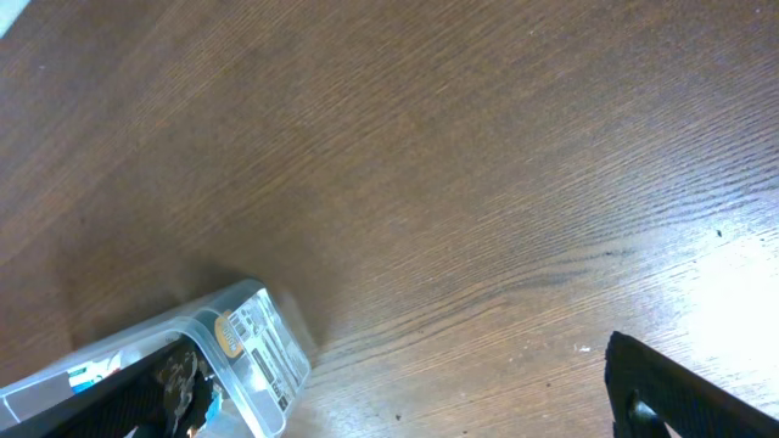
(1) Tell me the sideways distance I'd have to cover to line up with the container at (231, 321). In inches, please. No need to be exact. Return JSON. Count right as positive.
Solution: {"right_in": -5}
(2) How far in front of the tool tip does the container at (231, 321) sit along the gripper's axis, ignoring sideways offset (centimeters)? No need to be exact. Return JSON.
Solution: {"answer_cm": 16}
